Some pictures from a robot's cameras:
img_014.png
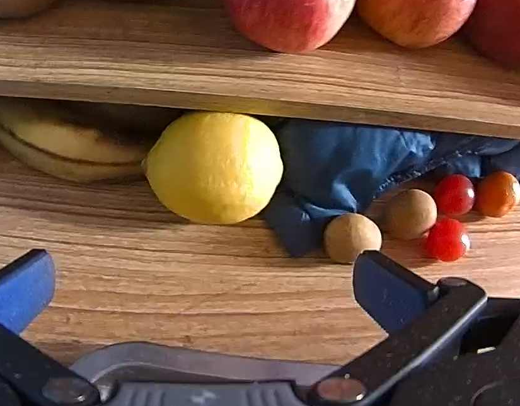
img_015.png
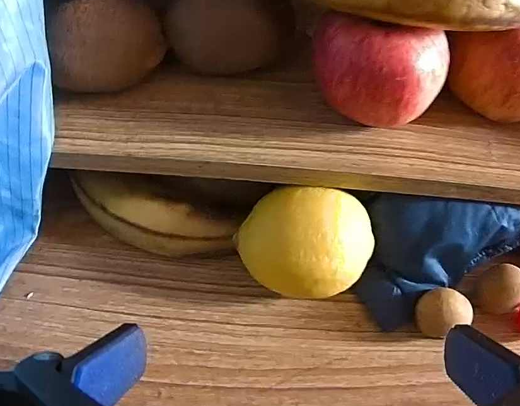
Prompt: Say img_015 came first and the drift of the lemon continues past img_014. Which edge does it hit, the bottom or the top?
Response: the top

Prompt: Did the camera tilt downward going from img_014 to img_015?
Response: no

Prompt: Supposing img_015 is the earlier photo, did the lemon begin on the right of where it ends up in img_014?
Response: yes

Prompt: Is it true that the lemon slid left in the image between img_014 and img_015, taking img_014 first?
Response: no

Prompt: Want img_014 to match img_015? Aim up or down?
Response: up

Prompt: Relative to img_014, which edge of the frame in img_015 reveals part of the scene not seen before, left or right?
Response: left

